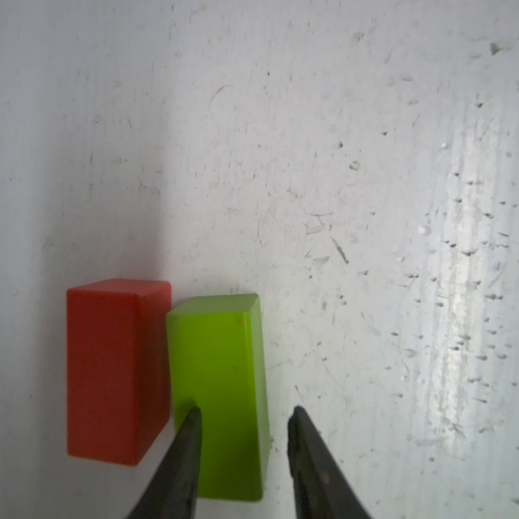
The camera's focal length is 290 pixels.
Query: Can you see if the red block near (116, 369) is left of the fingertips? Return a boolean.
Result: true
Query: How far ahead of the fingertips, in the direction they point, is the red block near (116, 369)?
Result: 1.4 cm
